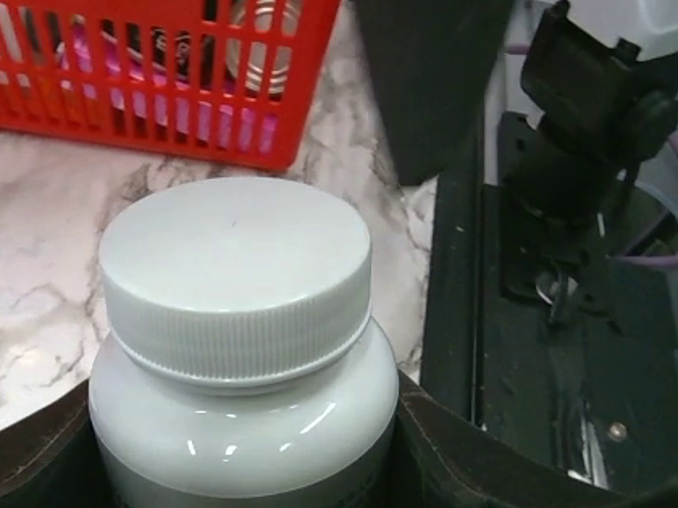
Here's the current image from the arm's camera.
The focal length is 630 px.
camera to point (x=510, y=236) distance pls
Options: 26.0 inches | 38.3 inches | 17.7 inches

17.7 inches

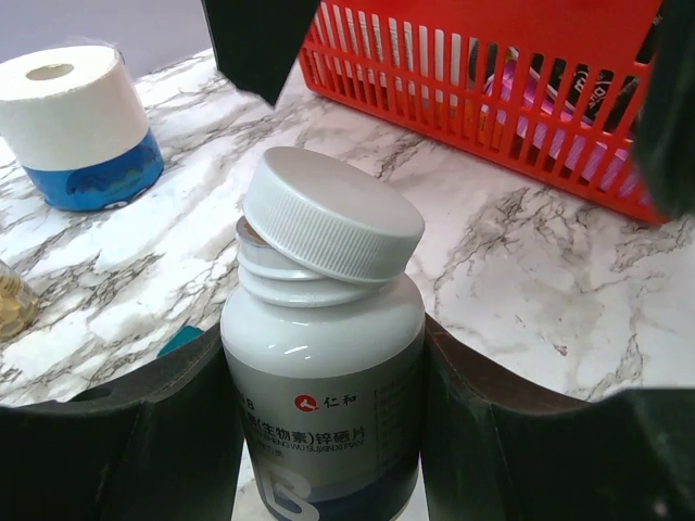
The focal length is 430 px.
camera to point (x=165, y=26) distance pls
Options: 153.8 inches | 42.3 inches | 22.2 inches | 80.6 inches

22.2 inches

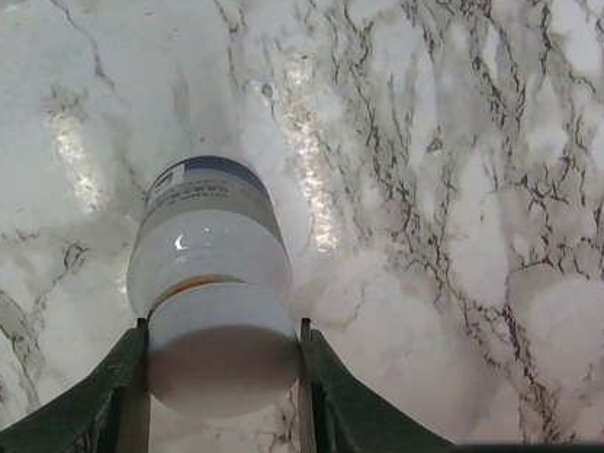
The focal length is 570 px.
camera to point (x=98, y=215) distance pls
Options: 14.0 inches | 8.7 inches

8.7 inches

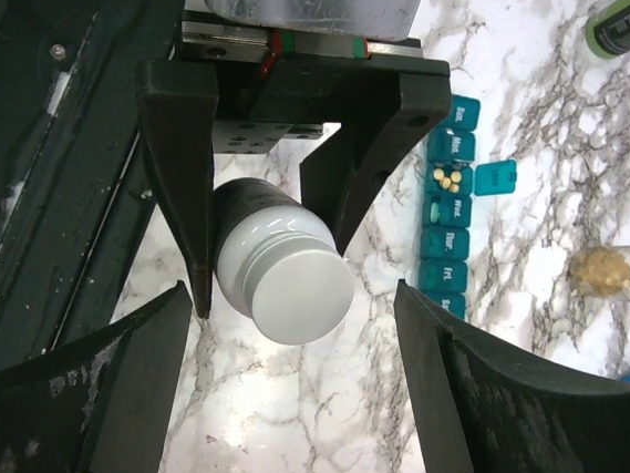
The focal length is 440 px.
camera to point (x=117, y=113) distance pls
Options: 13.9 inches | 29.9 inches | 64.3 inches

13.9 inches

